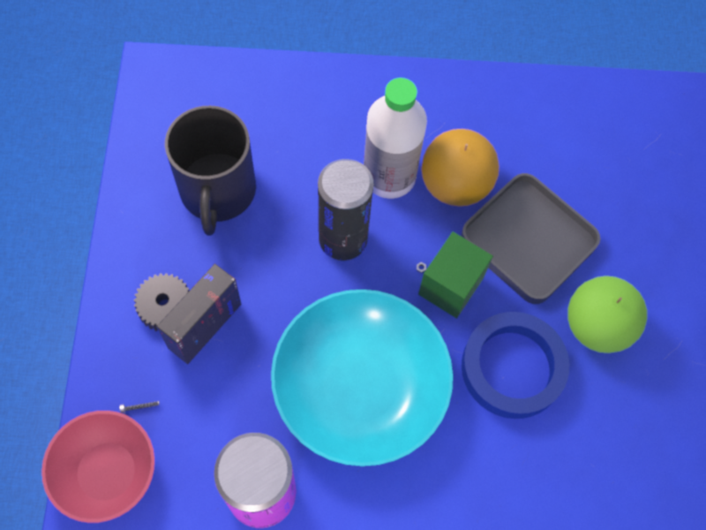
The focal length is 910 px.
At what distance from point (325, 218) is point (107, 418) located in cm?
28.5

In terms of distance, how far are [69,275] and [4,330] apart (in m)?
0.162

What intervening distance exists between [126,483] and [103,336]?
154 mm

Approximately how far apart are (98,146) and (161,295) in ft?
3.611

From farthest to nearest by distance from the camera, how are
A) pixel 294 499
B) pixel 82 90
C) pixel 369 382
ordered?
pixel 82 90, pixel 369 382, pixel 294 499

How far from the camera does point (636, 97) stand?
41.98 inches

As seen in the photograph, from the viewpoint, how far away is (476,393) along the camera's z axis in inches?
35.59

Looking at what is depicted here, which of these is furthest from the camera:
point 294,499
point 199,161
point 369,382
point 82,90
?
point 82,90

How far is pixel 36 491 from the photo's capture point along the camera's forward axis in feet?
5.456

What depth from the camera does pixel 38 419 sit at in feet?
5.624

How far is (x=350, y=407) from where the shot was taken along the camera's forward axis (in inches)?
35.80

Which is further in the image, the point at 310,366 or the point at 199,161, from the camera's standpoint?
the point at 199,161

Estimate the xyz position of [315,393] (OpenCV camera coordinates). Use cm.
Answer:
(-3.8, 12.9, 91.3)

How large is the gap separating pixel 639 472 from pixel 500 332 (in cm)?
19.2

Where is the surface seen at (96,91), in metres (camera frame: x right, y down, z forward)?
(-0.562, -0.380, 1.996)

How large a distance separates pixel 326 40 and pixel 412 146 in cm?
122.7

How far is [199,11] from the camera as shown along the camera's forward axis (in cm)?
208.6

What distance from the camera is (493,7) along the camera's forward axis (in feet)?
6.943

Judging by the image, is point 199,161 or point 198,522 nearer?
point 198,522

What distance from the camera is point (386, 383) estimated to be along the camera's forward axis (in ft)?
3.018

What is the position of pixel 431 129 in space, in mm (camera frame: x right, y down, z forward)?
(89, -155, 1041)

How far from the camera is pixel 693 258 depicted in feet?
3.243

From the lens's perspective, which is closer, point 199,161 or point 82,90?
point 199,161
